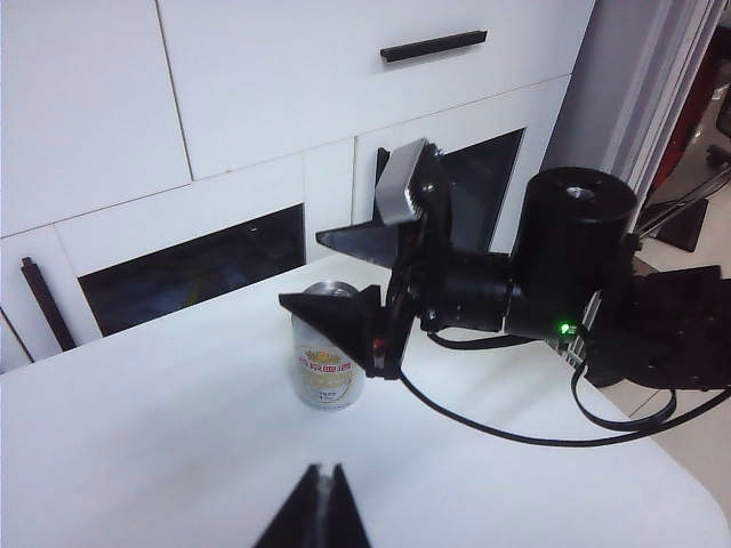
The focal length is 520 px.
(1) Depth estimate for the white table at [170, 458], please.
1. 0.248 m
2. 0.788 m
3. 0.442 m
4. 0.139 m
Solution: 3
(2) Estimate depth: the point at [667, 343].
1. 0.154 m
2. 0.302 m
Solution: 2
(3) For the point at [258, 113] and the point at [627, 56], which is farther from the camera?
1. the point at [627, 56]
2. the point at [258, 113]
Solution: 1
